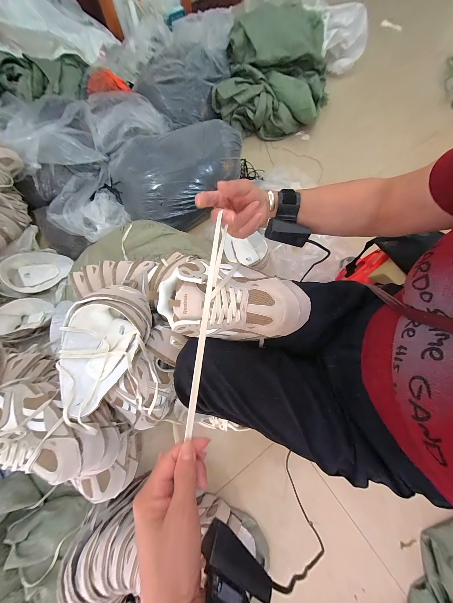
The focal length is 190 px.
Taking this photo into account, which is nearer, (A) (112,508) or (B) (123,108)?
(A) (112,508)

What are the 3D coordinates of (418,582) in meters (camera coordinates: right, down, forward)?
(0.526, 0.770, 0.529)

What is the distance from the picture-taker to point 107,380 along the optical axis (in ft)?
1.284

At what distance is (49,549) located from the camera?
0.550 meters

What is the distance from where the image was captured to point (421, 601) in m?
0.510

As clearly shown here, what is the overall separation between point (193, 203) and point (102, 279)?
49.1cm

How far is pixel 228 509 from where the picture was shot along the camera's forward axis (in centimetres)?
57.8

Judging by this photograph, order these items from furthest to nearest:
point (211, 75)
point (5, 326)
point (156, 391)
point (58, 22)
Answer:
point (58, 22), point (211, 75), point (5, 326), point (156, 391)

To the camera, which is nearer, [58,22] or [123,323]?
[123,323]

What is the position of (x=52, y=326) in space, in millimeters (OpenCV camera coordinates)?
(-557, 80, 619)

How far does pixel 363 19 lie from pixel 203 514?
2628mm

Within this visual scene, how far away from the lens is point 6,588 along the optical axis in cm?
52.0

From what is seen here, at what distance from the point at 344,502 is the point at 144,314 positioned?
2.703ft

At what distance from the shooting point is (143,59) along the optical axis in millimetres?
1092

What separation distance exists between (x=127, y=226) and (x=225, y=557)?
0.775 metres

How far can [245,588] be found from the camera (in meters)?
0.177

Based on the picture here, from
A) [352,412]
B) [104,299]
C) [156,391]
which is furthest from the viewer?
[156,391]

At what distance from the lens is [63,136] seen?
2.624ft

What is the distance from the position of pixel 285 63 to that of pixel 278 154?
0.433 metres

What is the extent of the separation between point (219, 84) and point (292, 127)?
0.421 m

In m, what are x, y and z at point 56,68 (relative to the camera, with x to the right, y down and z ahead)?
(-0.839, -1.150, 0.955)

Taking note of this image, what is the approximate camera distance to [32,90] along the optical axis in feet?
2.966
